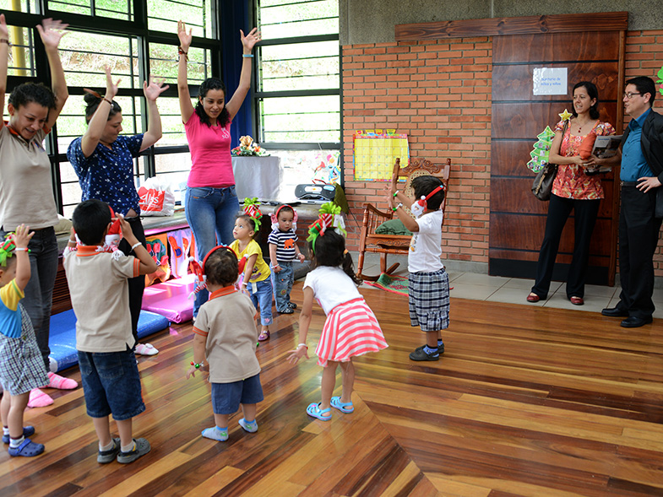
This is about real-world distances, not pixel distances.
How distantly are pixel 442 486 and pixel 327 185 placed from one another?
441cm

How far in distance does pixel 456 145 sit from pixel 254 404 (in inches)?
155

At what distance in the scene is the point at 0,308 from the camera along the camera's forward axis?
273 cm

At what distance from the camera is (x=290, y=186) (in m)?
7.26

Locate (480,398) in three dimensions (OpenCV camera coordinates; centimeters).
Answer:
(79, 79, 338)

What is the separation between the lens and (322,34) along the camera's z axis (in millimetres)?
6918

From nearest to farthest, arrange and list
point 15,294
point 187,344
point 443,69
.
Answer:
point 15,294, point 187,344, point 443,69

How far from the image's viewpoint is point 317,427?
3074 millimetres

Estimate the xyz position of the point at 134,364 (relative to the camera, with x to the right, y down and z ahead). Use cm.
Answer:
(-84, 50, 275)

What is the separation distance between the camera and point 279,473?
2.65 m

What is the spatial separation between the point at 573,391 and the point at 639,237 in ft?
5.40

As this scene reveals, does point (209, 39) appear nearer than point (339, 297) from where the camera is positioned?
No

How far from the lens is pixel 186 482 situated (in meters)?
2.59

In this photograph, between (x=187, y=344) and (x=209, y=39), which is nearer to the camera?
(x=187, y=344)

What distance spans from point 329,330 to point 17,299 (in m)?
1.38

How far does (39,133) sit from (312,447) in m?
2.04

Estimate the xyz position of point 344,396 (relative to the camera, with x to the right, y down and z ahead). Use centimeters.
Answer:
(6, 74, 322)

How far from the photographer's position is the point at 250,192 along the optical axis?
681 cm

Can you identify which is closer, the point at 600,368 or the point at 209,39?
the point at 600,368

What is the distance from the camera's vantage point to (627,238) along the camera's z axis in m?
4.63

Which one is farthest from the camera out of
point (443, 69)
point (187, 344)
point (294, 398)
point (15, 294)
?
point (443, 69)

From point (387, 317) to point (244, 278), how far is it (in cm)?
134

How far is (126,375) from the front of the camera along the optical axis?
2.70m
